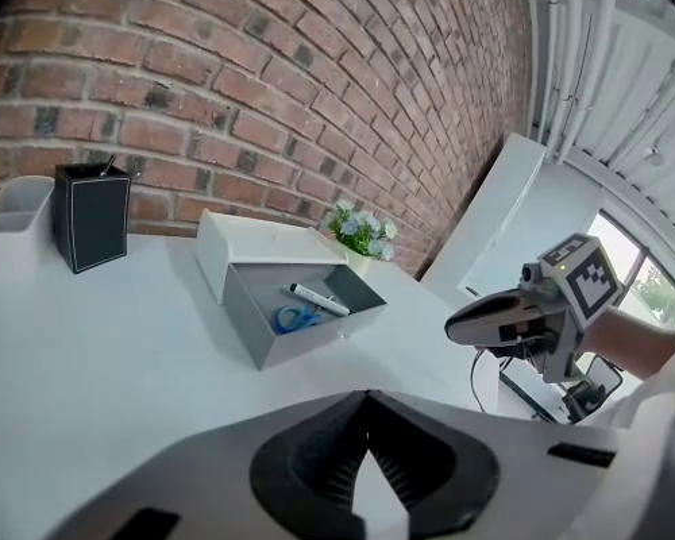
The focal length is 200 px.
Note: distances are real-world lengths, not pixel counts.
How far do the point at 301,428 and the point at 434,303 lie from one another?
737 millimetres

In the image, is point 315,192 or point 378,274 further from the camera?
point 378,274

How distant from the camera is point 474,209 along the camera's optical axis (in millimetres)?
1166

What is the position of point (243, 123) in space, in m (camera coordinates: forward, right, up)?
(0.323, -0.176, 0.269)

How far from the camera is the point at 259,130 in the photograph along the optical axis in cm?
34.9

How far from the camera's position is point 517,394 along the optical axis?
1642mm

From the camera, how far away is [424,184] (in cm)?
82.7

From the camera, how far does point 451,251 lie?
1.267m

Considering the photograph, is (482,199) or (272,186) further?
(482,199)

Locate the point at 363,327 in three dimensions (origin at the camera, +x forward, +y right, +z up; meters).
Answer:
(0.353, 0.046, -0.103)

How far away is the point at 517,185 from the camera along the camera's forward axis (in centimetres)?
98.1

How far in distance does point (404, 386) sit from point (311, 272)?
0.833 feet

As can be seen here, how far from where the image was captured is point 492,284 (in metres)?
1.919

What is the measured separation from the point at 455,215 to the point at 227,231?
1.479 m

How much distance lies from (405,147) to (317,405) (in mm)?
761

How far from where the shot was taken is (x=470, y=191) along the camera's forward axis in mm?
1250

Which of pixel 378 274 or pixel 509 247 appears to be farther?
pixel 509 247

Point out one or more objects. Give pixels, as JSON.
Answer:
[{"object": "white holder", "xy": [10, 224]}, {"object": "black holder", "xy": [89, 216]}]
